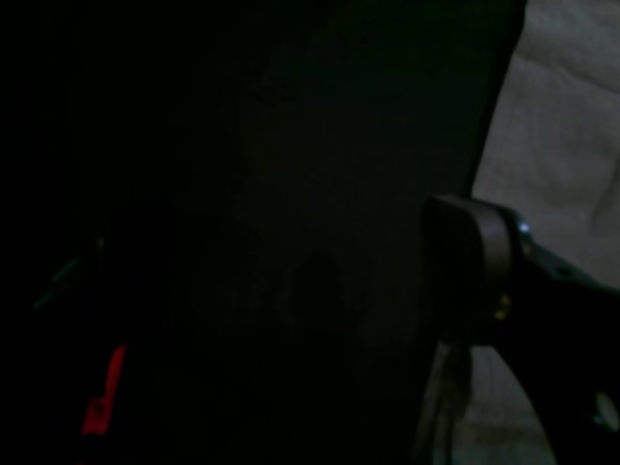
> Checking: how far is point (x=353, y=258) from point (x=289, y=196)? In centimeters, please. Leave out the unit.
5.0
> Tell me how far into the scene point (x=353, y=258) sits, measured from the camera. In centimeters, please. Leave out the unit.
19.2
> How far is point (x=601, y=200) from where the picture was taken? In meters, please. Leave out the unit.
0.183
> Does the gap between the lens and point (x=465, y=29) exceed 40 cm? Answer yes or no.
No
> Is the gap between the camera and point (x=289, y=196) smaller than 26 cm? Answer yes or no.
Yes
